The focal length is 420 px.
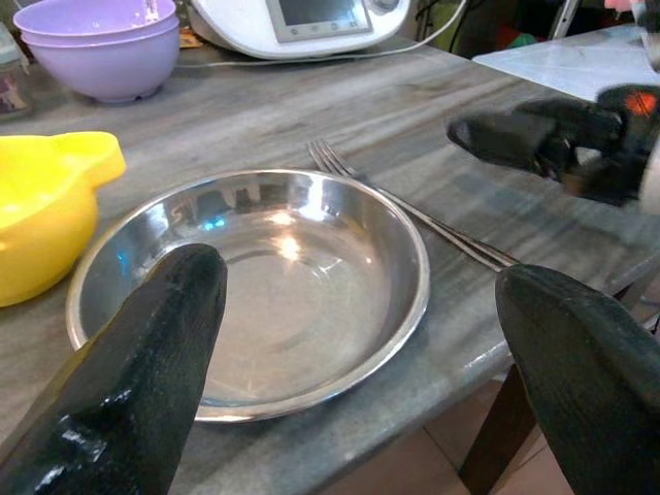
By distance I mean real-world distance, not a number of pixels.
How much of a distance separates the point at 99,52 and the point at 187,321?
381mm

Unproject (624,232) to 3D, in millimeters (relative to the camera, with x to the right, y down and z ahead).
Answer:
(180, -8, 254)

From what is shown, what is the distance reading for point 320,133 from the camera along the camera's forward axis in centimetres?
36.2

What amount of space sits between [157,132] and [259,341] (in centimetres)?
25.5

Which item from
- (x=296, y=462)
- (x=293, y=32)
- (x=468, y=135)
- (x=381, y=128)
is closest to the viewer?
(x=296, y=462)

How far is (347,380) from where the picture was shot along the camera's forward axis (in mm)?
146

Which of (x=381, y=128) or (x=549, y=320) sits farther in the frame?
(x=381, y=128)

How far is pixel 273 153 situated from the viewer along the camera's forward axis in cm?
33.5

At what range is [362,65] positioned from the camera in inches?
19.65

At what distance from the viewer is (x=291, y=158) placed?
1.077ft

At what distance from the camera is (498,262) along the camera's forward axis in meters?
0.234

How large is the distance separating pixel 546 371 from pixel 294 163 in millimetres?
267

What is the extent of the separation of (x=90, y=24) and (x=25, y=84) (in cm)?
8.9

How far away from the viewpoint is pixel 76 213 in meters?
0.204

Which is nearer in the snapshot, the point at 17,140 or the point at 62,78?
the point at 17,140

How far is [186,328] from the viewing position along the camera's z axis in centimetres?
7.3

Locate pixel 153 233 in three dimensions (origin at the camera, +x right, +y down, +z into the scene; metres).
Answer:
(-0.095, -0.006, 0.222)

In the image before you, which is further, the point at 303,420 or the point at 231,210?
the point at 231,210

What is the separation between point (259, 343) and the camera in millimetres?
194

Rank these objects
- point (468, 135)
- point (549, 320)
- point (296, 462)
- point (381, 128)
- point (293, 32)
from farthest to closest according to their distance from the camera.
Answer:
point (293, 32) → point (381, 128) → point (468, 135) → point (296, 462) → point (549, 320)

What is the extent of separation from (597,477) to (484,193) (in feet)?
0.793

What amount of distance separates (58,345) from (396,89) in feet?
1.243

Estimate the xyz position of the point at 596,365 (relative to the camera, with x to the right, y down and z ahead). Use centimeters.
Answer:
(4.2, 1.9, 6.7)
